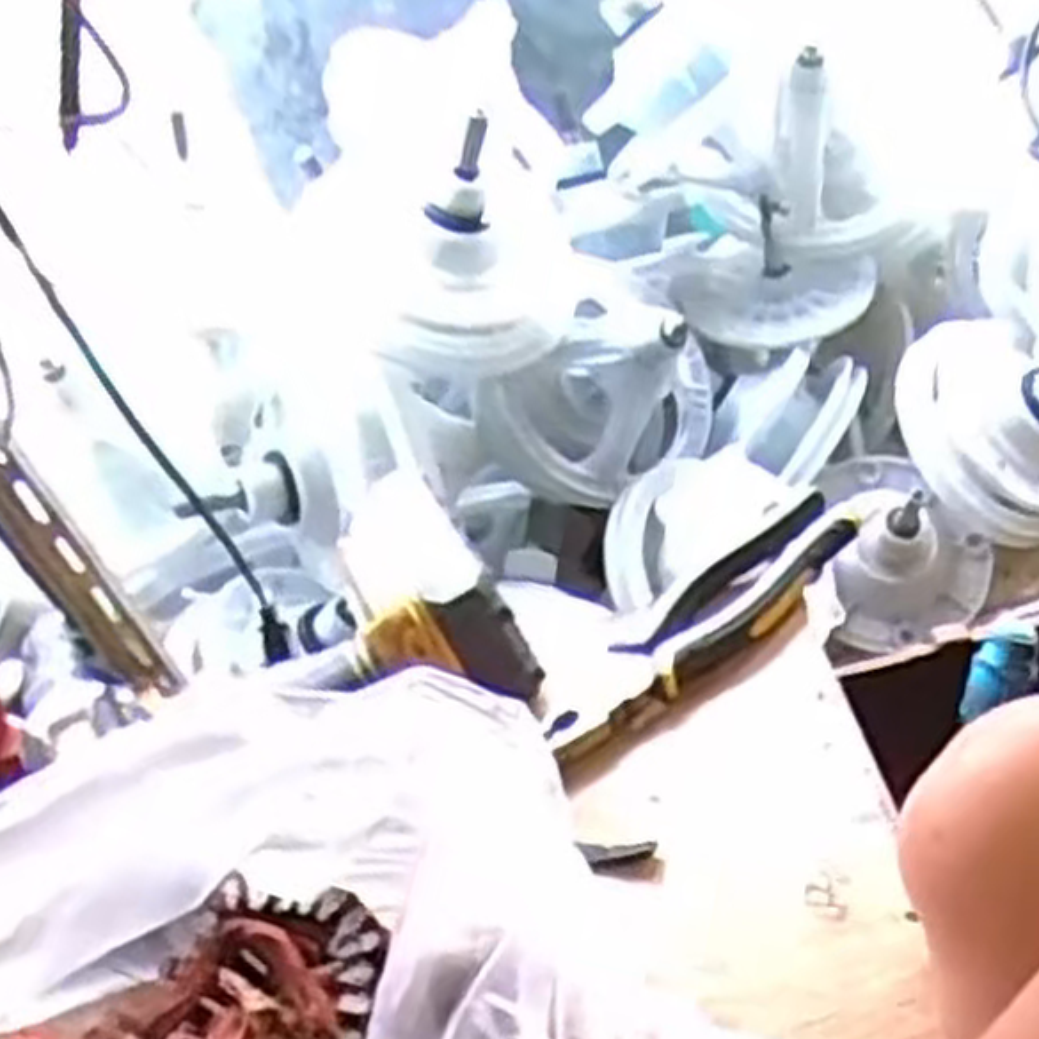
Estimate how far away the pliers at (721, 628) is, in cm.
64.5
